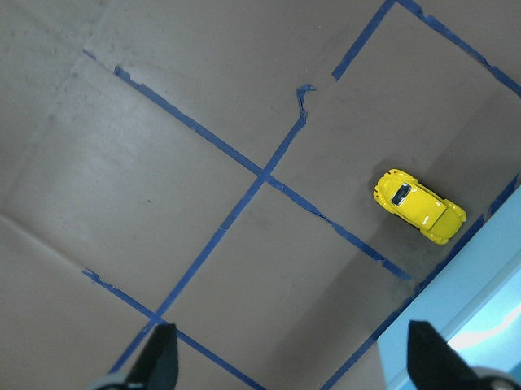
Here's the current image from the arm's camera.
The real width of the yellow beetle car at x=399, y=192 is roughly 4 centimeters.
The span of the yellow beetle car at x=399, y=192 along its longest direction is 10 centimeters.
The distance between the camera and the yellow beetle car at x=399, y=192 comes out to 41 centimeters.
